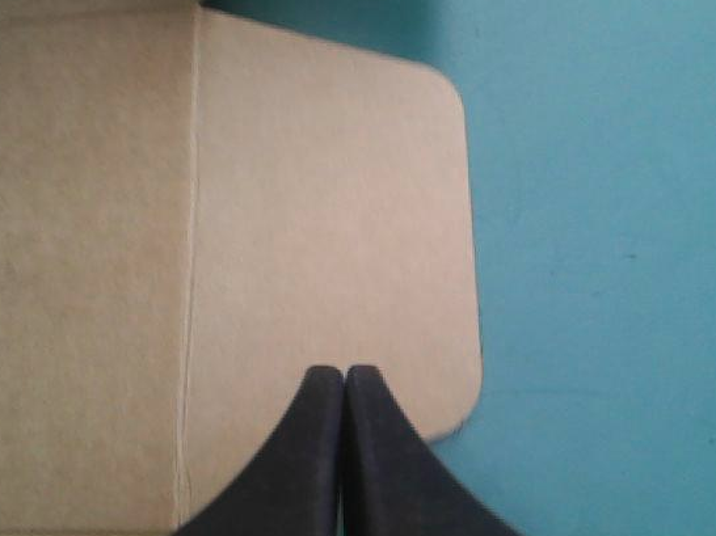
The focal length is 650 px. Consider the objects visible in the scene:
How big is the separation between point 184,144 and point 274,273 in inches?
2.43

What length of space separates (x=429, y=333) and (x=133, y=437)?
10.5 cm

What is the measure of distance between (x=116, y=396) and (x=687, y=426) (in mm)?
189

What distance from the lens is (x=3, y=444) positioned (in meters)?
0.215

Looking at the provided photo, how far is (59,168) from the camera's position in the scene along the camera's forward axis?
0.788ft

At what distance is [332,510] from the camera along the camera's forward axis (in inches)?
3.06

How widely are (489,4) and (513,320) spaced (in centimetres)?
13.1

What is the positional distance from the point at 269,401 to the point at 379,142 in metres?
0.103

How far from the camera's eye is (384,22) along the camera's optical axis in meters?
0.262

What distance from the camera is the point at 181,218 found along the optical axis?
23.5 cm

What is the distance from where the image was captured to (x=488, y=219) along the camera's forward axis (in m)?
0.238

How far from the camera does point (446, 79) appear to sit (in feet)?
0.831

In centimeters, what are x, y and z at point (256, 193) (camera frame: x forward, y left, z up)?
(23.8, 3.8, 2.8)

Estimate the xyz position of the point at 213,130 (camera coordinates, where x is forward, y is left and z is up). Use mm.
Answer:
(244, 55, 53)

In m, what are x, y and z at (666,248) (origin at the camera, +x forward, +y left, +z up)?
(0.235, -0.109, 0.007)

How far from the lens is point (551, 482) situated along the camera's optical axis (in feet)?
0.699

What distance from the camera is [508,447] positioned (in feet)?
0.709
